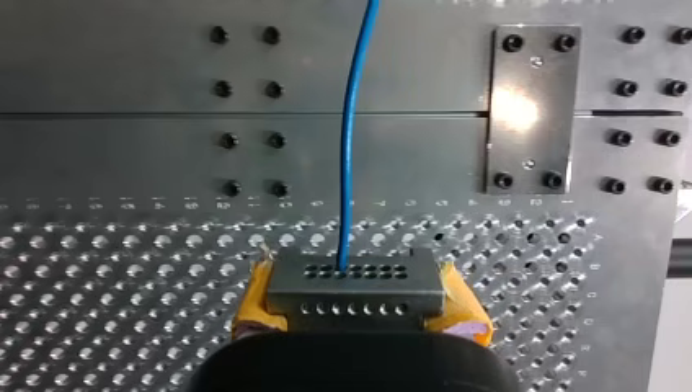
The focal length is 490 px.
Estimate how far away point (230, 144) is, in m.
0.303
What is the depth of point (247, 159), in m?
0.306
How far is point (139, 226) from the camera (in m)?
0.316
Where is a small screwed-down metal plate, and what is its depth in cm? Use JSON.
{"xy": [534, 49], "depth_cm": 28.9}
